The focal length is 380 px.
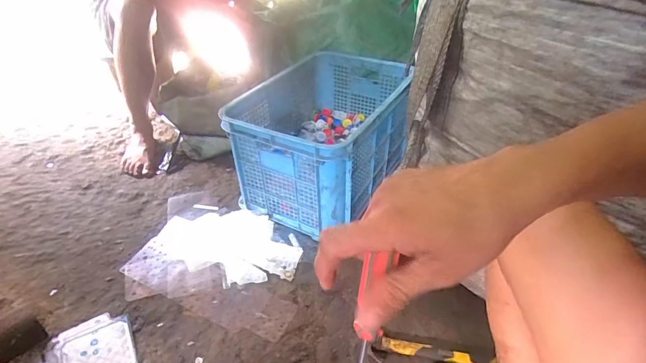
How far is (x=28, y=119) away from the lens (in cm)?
138.6

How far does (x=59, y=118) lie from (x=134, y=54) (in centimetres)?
51.5

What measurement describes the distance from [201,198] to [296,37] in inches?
22.87

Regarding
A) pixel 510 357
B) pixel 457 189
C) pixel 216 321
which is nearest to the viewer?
pixel 457 189

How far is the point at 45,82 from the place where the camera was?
1.35 meters

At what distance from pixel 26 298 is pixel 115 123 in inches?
30.78

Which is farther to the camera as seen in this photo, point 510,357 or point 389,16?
point 389,16

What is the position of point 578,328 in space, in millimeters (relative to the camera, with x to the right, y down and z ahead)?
(262, 151, 393)

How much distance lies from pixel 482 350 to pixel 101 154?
125.6cm

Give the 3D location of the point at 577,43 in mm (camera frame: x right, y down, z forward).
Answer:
(301, -163, 454)

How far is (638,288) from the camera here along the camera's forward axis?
376mm

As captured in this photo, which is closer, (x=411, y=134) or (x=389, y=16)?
(x=411, y=134)

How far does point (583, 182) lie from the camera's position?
0.24 m

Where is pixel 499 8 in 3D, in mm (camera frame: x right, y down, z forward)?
(243, -239, 528)

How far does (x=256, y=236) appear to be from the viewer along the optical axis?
3.292ft

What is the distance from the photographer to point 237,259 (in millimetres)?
944

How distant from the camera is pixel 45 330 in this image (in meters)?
0.78

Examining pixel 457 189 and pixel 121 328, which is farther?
pixel 121 328

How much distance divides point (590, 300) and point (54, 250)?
1.09 metres

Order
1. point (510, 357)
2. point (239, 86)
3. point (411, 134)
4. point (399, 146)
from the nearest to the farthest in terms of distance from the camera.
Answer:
point (510, 357)
point (411, 134)
point (399, 146)
point (239, 86)

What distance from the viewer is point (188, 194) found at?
115.4cm

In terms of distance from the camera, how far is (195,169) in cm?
123.2

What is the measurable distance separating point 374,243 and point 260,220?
0.83m
